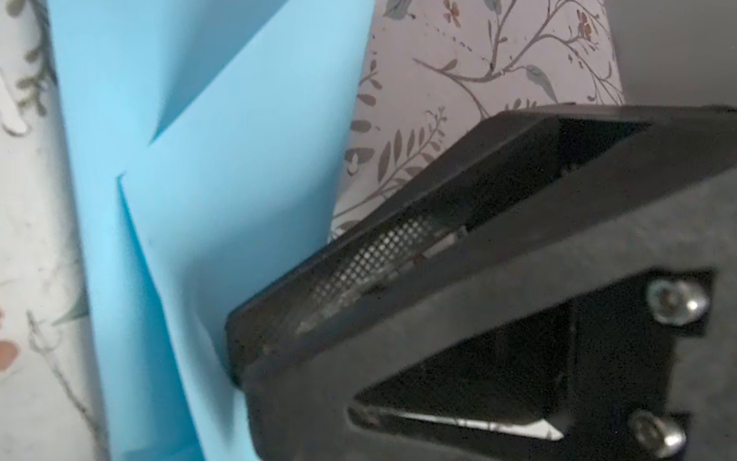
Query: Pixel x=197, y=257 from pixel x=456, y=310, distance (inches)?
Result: Approximately 2.0 inches
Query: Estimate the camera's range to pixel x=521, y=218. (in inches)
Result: Approximately 3.4 inches
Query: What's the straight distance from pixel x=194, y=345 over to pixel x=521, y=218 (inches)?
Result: Approximately 2.3 inches
